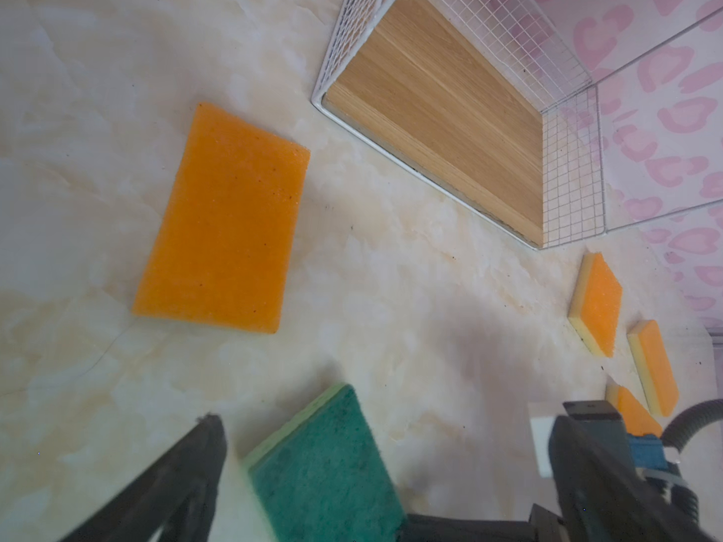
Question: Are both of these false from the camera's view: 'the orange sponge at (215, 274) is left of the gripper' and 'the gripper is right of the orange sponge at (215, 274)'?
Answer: no

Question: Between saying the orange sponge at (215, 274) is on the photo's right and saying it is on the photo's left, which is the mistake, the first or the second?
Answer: the first

